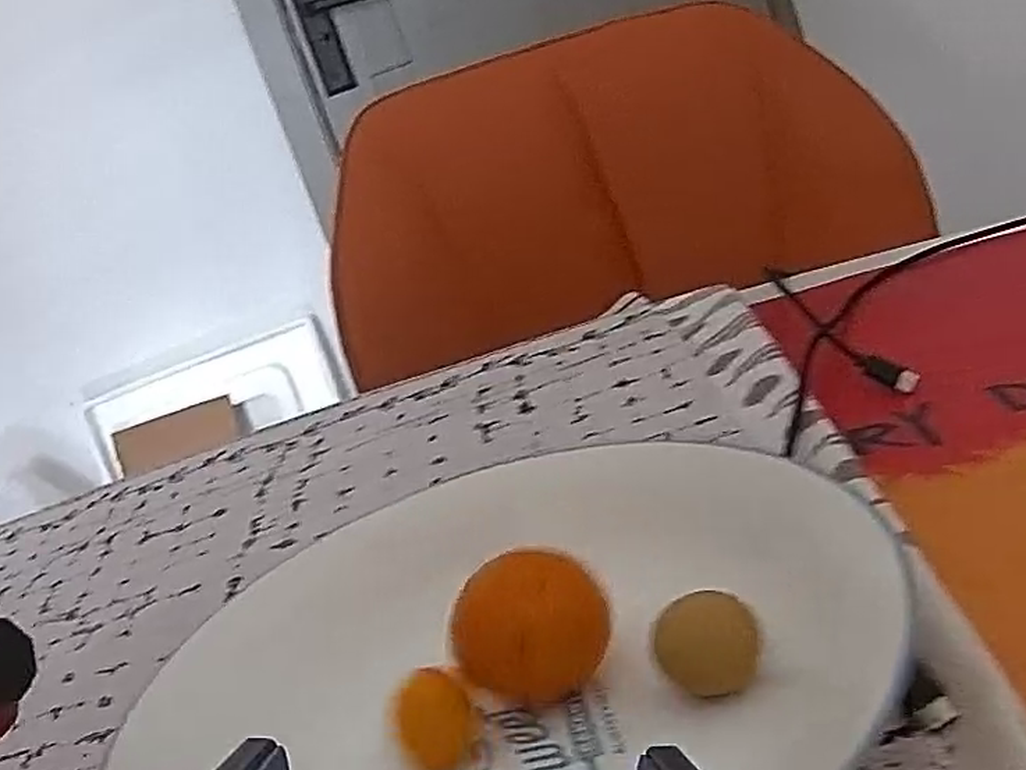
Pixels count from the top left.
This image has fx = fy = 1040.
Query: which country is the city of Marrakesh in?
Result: Morocco
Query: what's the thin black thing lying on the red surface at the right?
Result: It's a black cable with a metal-tipped plug on its end.
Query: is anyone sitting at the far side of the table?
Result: No, nobody is sitting there.
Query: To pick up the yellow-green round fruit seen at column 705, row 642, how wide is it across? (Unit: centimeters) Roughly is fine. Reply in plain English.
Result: To fit around the yellow-green round fruit seen at column 705, row 642, the fingers should spread 3 centimetres.
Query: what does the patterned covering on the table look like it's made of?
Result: It looks like woven fabric.
